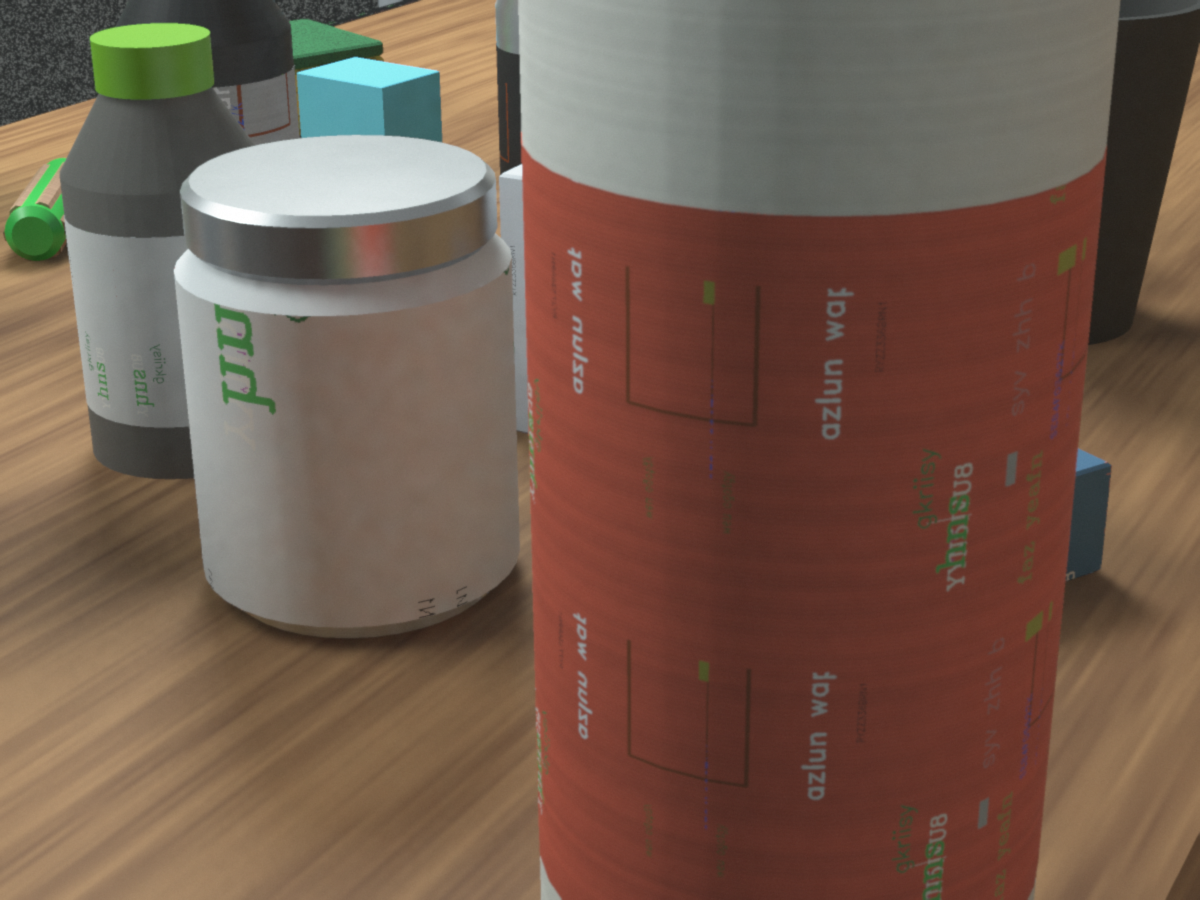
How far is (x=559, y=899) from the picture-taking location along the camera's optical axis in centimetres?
29.0

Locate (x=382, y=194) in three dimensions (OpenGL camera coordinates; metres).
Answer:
(-0.046, 0.054, -0.417)

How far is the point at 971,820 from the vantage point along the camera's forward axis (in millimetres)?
266

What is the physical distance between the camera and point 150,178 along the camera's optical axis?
493 millimetres

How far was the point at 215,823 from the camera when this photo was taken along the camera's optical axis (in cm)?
37.7

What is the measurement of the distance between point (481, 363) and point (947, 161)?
0.706 ft

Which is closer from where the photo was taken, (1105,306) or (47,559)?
(47,559)

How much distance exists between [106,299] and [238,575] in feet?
0.344

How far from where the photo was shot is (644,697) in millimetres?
259

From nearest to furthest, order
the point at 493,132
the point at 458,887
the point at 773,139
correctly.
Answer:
the point at 773,139
the point at 458,887
the point at 493,132

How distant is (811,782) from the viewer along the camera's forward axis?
0.255 meters

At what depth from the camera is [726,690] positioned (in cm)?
25.2

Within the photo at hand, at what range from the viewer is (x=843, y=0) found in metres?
0.215

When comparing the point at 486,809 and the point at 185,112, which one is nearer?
the point at 486,809

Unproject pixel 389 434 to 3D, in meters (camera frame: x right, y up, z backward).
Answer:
(-0.045, 0.003, -0.419)
